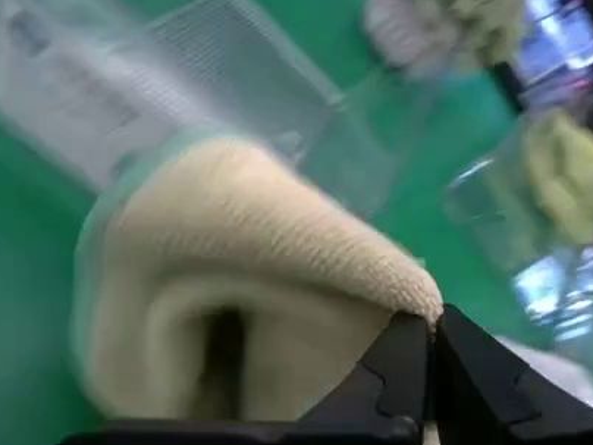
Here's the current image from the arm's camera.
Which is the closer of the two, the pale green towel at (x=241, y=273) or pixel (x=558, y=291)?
pale green towel at (x=241, y=273)
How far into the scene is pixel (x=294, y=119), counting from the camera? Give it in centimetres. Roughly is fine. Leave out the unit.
34
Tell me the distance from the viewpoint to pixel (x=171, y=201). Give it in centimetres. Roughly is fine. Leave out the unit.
11
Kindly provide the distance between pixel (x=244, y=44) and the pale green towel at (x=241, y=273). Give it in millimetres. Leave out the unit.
279
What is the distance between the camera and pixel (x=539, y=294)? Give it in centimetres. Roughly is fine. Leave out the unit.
45
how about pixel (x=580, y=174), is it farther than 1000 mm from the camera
nope
